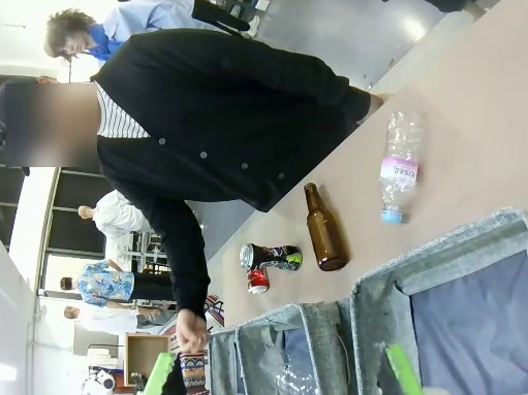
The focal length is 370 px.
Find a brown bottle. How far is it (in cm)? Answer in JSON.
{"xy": [328, 242], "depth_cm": 66.8}
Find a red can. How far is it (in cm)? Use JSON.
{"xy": [258, 283], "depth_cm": 96.2}
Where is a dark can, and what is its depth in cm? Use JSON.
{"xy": [254, 257], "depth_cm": 83.3}
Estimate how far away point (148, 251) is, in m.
4.75
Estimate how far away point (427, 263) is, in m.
0.46
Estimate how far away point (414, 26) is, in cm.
154.3
